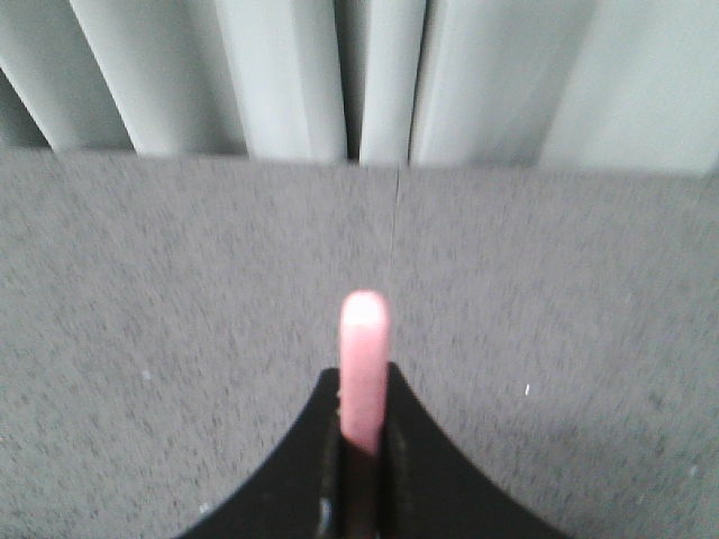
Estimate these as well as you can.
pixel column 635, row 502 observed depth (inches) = 11.9
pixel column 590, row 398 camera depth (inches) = 13.4
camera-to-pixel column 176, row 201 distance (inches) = 17.7
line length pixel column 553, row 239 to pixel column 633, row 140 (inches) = 4.7
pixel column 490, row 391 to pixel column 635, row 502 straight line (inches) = 3.7
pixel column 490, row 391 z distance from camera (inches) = 13.6
